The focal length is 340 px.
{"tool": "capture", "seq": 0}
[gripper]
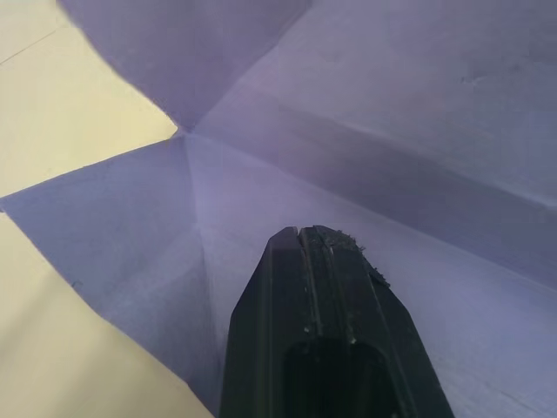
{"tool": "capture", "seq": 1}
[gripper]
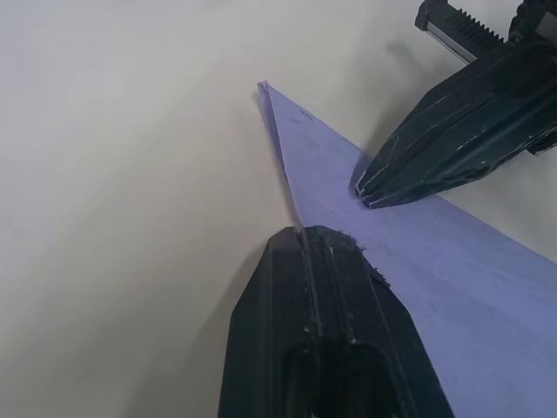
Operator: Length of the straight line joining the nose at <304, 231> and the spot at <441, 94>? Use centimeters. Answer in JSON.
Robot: {"result_cm": 7.0}
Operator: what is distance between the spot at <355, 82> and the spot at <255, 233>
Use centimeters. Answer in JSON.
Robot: {"result_cm": 9.0}
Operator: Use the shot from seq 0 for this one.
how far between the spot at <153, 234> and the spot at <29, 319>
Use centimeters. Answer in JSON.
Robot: {"result_cm": 4.3}
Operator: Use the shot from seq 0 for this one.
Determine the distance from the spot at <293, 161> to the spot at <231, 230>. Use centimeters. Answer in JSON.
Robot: {"result_cm": 3.1}
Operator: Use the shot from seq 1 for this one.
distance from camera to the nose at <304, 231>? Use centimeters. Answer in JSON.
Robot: {"result_cm": 8.4}
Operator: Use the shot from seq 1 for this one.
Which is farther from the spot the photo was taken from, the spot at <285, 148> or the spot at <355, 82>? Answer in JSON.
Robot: {"result": "spot at <355, 82>"}
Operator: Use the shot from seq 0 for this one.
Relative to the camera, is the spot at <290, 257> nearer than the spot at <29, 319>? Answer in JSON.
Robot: {"result": true}
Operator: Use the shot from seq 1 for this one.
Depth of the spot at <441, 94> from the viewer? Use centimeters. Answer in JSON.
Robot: {"result_cm": 11.2}
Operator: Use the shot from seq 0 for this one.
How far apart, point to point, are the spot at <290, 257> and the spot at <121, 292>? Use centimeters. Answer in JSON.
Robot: {"result_cm": 5.0}
